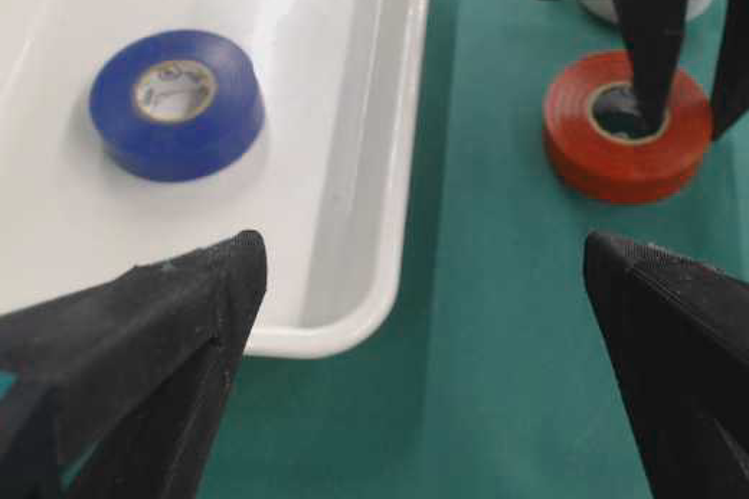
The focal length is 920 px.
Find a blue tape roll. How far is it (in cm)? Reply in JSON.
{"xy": [175, 100], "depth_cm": 42.4}
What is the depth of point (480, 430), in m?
0.347
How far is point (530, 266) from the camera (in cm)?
38.6
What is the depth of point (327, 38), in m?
0.459
